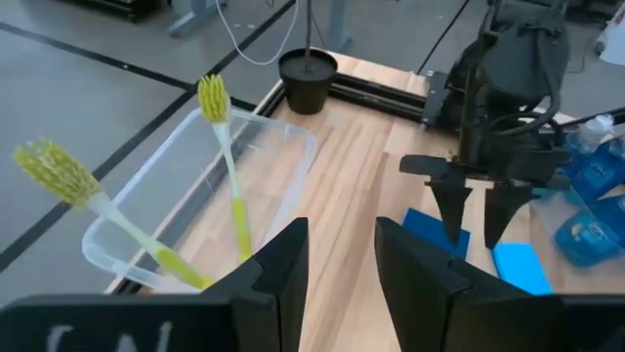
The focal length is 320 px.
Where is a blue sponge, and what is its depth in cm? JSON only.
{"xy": [424, 225], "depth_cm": 51.4}
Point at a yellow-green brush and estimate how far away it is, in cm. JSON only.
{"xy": [55, 170], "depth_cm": 26.9}
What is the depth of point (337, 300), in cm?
44.0
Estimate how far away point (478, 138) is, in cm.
33.3
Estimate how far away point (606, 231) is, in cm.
44.0
